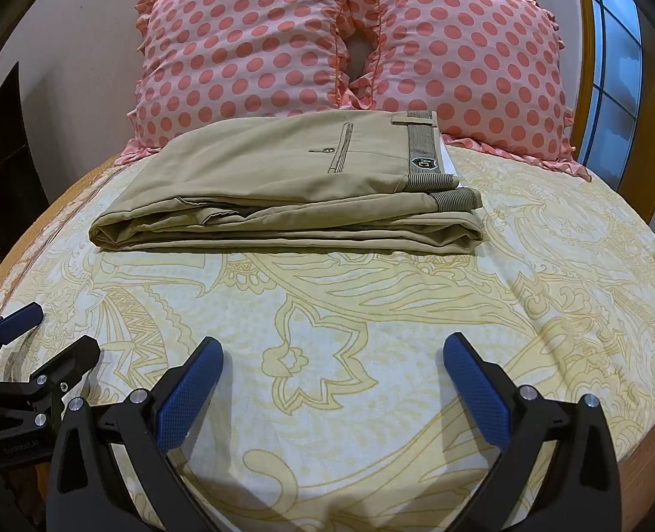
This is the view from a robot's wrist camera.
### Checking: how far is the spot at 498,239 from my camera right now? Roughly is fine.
17 cm

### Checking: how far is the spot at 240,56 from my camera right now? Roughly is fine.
32 cm

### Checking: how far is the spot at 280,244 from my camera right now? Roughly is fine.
16 cm

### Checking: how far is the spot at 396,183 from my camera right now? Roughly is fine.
17 cm

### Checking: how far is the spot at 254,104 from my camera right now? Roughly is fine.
35 cm

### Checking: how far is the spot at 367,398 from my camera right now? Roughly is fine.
10 cm

